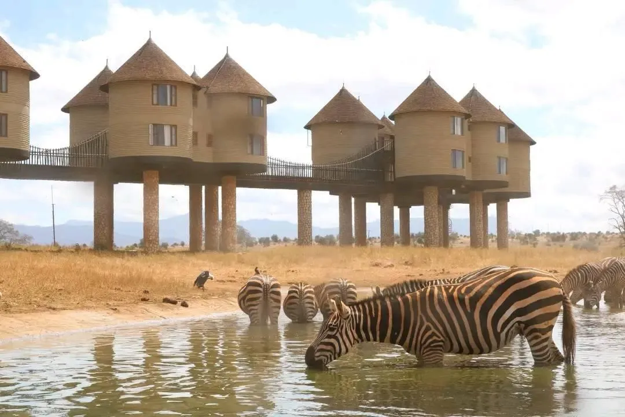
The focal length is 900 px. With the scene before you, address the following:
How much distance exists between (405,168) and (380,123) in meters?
8.97

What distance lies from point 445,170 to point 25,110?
31.6 meters

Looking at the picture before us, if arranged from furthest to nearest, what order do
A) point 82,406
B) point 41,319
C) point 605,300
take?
1. point 605,300
2. point 41,319
3. point 82,406

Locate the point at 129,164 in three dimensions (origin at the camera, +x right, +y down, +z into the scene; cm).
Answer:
(-1194, -289, 5872)

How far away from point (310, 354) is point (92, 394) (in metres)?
3.62

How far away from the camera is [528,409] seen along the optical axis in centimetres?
1170

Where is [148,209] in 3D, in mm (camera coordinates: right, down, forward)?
(-10967, 58, 60031)

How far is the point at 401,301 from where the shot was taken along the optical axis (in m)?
14.6

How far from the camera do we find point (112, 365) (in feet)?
52.9

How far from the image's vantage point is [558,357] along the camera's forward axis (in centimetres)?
1500

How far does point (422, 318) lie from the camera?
563 inches

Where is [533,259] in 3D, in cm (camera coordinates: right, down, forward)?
(1277, 292, 5181)

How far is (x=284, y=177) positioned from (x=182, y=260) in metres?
20.9

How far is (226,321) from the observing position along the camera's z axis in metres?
25.8

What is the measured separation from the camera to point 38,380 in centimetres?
1449

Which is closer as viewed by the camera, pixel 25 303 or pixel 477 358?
pixel 477 358

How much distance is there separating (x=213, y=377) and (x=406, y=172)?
56.9m

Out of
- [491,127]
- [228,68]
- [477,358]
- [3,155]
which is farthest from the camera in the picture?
[491,127]

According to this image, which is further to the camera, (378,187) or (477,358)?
(378,187)

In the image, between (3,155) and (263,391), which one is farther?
(3,155)

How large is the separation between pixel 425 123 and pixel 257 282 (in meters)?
47.9

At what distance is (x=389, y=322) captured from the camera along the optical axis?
47.2ft

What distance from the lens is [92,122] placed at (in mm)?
67875
